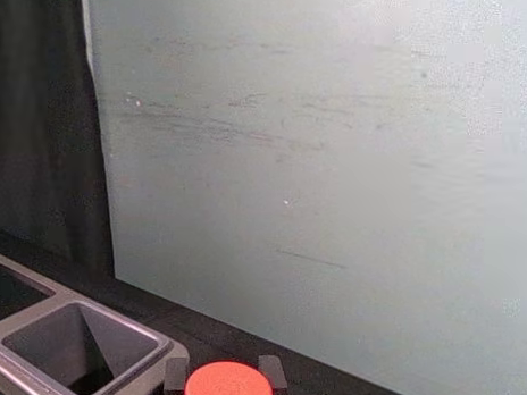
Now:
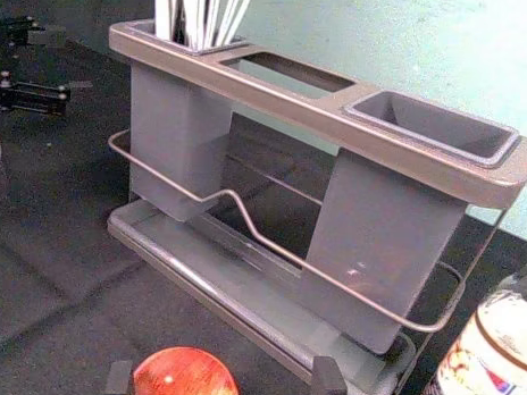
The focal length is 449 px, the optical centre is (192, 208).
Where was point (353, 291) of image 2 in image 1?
out of view
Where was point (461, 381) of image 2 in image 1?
out of view
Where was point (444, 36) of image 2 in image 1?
[301, 173]
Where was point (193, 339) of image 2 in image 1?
out of view
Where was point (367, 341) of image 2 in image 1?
out of view
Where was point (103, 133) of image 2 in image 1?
out of view
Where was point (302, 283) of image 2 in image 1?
out of view
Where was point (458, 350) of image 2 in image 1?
out of view
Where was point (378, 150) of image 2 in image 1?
[9, 389]
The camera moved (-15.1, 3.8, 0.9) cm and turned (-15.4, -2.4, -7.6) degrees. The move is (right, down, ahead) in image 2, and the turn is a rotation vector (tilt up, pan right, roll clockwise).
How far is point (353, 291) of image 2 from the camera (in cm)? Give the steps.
Match in image 1: out of view, so can't triangulate
Depth ≈ 22.6 cm
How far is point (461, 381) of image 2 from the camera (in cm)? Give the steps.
Match in image 1: out of view, so can't triangulate
Depth ≈ 21.8 cm
